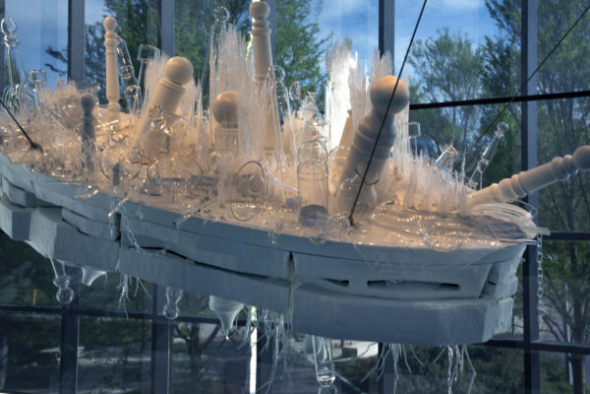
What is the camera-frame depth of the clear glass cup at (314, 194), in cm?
108.5
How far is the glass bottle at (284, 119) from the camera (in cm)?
147.1
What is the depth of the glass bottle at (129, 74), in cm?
196.3
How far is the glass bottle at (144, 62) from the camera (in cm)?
187.0
